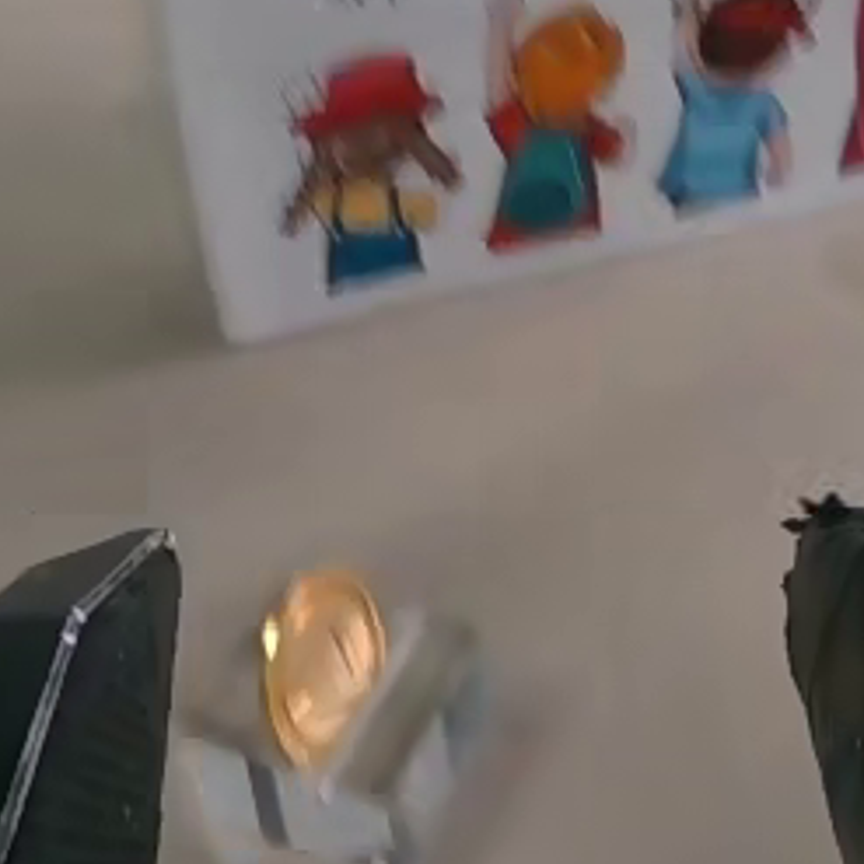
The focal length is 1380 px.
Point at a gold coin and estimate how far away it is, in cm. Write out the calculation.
Pixel: (320, 634)
Edge pixels: (325, 571), (325, 764)
Apparent size = 764 − 571 = 193 px
Physical size ≈ 2.4 cm
Distance from the camera = focal length × physical size ÷ apparent size = 1380 × 2.4 ÷ 193 = 17.2 cm
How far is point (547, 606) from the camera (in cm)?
19.8
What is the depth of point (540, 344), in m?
0.245
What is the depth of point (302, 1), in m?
0.215
